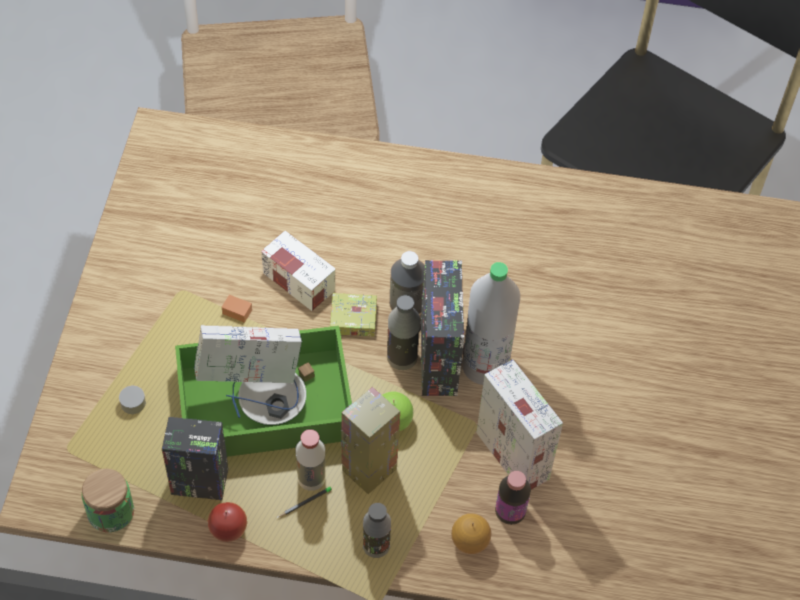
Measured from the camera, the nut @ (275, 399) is 2.78 m away.
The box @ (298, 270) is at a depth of 2.89 m.
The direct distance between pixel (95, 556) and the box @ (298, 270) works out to 0.95 m.
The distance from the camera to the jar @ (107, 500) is 2.59 m.
